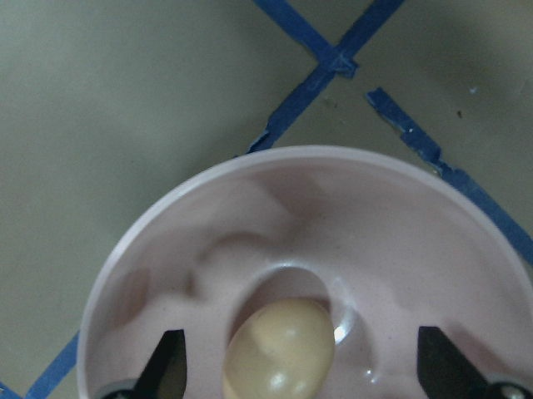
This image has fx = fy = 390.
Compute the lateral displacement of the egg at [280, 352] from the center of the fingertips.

8 mm to the left to line up with the egg at [280, 352].

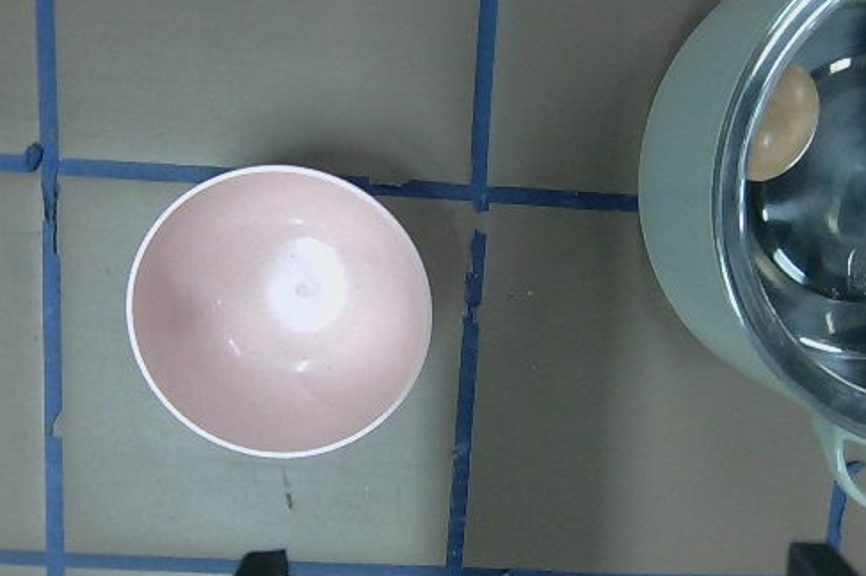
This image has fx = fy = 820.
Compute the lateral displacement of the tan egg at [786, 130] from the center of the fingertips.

144 mm to the right to line up with the tan egg at [786, 130].

